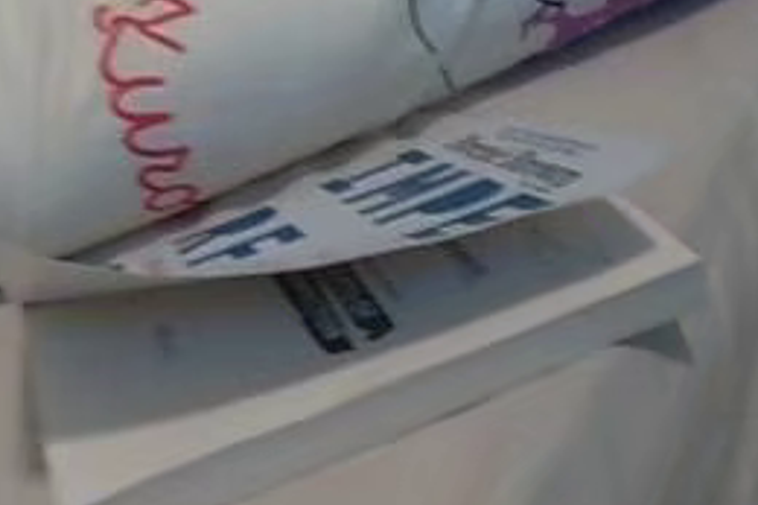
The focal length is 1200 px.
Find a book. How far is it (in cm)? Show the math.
Location: (182, 398)
Endpoints: (34, 410), (700, 276)
Size in pixels = sqrt((700 - 34)**2 + (410 - 276)**2) = 679 px
Physical size ~ 20.6 cm
Distance from the camera = focal length * physical size / size in pixels = 1200 * 20.6 / 679 = 36.4 cm
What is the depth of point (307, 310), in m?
0.375
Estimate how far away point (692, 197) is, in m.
0.406
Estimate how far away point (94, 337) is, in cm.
39.8
